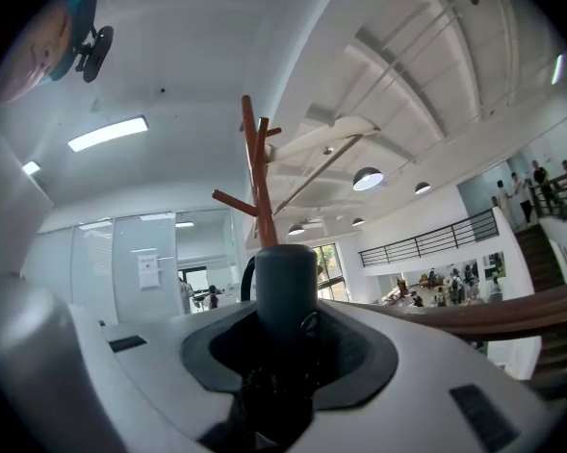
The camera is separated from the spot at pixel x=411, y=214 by 4.08 m.
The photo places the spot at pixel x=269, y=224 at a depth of 0.26 m.
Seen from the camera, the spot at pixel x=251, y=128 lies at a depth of 0.34 m.
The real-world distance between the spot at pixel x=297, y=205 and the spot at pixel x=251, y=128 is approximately 4.78 m.
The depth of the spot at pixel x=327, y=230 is 5.45 m.
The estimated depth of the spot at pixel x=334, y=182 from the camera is 4.16 m.
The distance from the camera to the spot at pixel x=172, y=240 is 1.94 m.
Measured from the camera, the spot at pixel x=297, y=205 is 5.06 m away.
